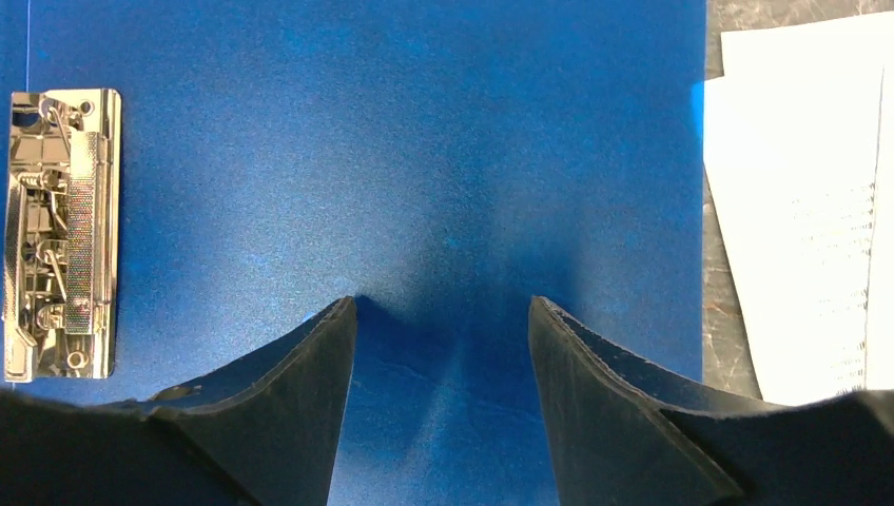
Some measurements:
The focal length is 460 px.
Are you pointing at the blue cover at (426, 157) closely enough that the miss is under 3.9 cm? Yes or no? yes
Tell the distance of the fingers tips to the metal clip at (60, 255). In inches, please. It's 5.2 in.
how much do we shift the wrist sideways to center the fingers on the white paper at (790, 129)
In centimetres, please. 11.9 cm to the right or so.
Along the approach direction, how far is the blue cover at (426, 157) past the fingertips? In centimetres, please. Estimated 4.5 cm.
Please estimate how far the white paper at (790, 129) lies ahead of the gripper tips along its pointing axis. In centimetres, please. Around 5.0 cm forward.
